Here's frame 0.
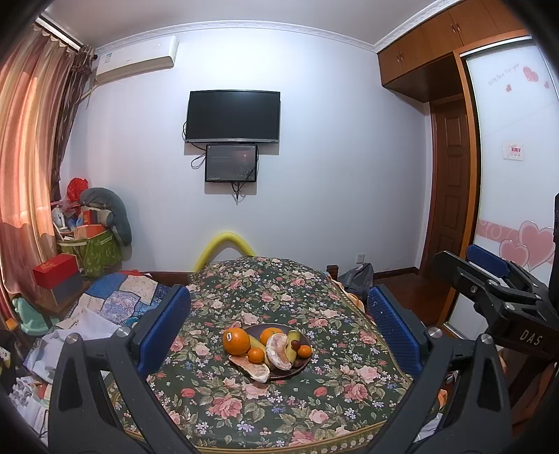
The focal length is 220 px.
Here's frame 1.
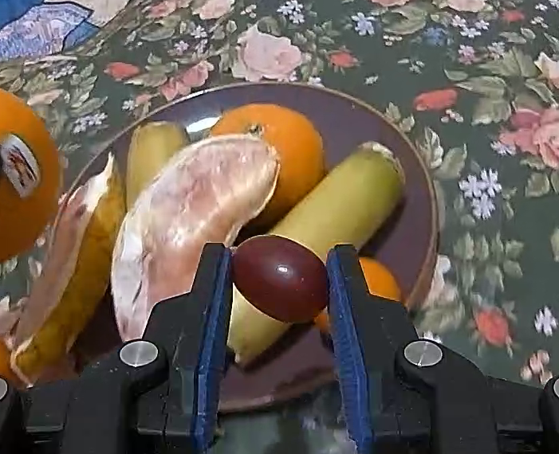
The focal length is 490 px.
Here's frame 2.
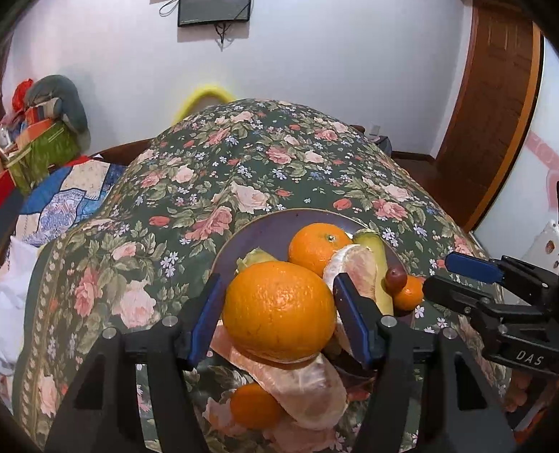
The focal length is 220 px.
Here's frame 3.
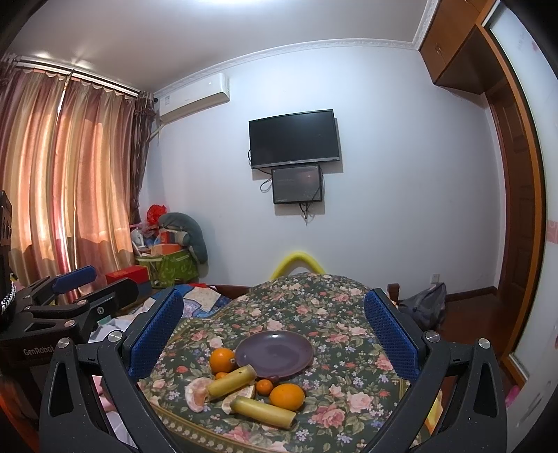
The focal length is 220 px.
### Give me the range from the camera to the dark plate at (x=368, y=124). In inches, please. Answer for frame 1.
around 10.3 in

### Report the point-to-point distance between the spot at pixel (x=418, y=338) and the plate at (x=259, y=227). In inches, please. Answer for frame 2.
around 7.4 in

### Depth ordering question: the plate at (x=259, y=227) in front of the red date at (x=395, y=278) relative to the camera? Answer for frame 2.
nope

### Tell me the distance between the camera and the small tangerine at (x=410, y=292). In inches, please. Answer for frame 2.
around 6.4 in

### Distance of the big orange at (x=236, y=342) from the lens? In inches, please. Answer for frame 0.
around 16.4 in

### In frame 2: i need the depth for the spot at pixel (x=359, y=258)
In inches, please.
around 6.3 in

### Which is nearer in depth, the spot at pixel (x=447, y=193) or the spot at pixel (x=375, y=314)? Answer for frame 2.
the spot at pixel (x=375, y=314)

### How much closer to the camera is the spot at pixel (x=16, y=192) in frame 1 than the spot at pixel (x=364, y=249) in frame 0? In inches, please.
74.1 in

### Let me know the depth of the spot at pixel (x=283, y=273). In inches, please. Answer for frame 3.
around 72.6 in

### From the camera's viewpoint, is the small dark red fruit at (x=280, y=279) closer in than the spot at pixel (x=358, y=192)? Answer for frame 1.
yep

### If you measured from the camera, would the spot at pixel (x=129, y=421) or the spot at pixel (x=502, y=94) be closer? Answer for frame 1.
the spot at pixel (x=129, y=421)

